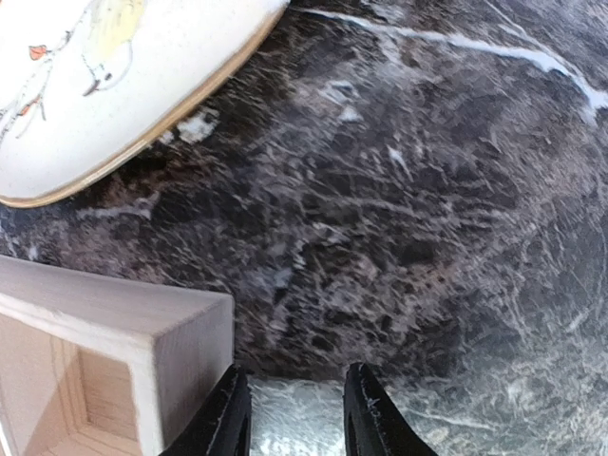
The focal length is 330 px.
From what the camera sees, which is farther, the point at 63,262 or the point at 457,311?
the point at 63,262

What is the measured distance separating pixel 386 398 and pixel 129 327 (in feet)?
0.21

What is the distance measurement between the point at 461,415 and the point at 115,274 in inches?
5.91

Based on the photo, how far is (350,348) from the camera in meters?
0.11

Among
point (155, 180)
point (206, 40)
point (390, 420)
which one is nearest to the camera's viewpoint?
point (390, 420)

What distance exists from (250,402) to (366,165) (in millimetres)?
90

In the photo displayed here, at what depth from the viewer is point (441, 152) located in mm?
104

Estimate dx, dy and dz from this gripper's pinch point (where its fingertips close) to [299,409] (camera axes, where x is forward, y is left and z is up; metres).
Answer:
(0.015, -0.001, -0.016)

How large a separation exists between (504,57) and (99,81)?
169 millimetres

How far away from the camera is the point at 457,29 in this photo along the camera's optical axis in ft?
0.34

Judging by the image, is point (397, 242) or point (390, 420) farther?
point (397, 242)

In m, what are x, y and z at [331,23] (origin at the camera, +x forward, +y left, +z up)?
(0.110, -0.014, 0.080)

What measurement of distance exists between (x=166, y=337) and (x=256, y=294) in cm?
4.9

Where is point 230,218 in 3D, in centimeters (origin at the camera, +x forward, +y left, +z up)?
(11.4, 2.3, 0.4)

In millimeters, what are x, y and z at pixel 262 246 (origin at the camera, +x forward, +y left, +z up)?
(112, 11, -6)

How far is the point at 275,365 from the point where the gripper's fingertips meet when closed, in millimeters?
19

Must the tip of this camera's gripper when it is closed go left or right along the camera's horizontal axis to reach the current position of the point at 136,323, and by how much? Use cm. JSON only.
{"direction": "left", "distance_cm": 3.7}

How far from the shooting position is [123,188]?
0.12m

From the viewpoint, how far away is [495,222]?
3.97 inches

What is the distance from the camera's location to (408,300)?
10.5 centimetres

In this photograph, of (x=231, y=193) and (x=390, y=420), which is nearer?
(x=390, y=420)

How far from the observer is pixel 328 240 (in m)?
0.11

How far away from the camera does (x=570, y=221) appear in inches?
3.78

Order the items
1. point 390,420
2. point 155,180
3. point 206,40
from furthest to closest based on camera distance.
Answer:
point 155,180
point 206,40
point 390,420

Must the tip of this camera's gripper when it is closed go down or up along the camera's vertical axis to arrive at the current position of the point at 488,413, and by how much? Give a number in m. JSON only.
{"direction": "down", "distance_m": 0.022}

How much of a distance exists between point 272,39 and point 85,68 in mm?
85

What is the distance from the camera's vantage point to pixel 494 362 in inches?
3.91
